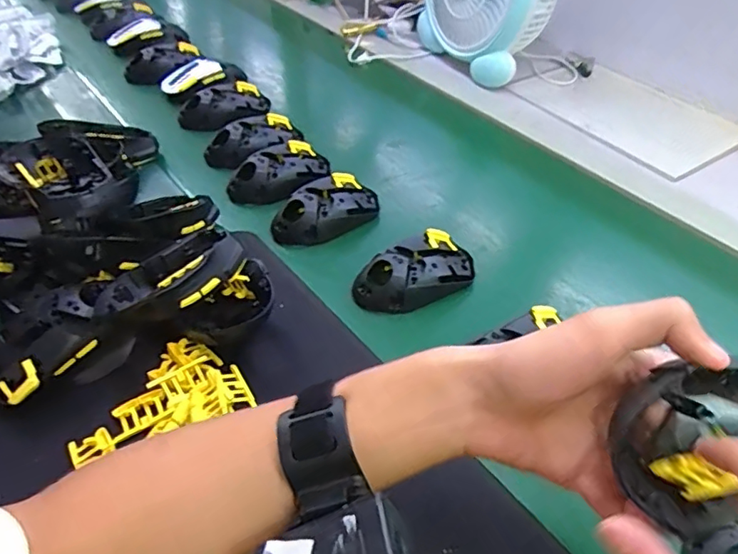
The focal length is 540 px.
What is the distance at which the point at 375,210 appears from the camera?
0.589 meters

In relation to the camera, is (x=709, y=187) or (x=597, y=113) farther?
(x=597, y=113)

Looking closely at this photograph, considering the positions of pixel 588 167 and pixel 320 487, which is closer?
pixel 320 487

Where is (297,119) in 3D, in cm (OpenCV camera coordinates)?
(-17.5, -39.3, 137.1)

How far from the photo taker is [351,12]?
42.27 inches

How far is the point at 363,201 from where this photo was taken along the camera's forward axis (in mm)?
588

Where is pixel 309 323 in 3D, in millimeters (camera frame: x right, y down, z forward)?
(-54, 43, 511)

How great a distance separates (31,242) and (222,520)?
33.1 centimetres

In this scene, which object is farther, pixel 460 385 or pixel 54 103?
pixel 54 103

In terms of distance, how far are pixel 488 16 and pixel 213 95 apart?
40.8 cm

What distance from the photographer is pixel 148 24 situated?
35.67 inches

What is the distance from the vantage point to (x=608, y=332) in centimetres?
22.5

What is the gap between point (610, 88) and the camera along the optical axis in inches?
32.76

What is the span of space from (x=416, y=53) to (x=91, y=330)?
72.5 cm

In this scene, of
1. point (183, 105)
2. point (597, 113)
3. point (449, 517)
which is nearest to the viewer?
point (449, 517)

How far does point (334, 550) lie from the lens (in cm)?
24.3

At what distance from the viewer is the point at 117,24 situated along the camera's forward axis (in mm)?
927

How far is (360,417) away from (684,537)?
15.2 centimetres

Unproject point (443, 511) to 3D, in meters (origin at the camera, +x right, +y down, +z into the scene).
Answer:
(0.047, 0.146, 0.334)

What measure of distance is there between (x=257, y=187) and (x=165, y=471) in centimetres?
38.5

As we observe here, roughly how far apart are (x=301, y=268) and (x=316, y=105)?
2.885 feet

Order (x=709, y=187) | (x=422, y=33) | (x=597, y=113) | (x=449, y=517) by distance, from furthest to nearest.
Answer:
(x=422, y=33)
(x=597, y=113)
(x=709, y=187)
(x=449, y=517)

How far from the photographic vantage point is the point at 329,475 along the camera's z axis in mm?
269
